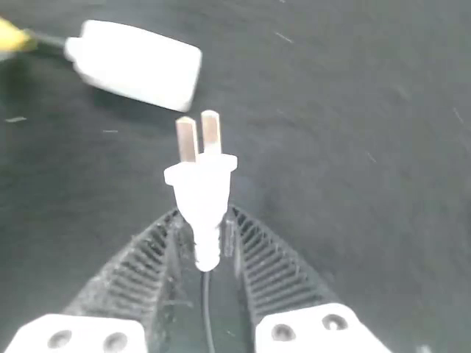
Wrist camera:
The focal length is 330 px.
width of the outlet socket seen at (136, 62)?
1.3 in
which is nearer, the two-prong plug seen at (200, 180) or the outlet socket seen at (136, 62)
the two-prong plug
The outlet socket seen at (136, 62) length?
2.8 in
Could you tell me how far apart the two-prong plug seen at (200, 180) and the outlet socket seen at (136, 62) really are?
3.2 in
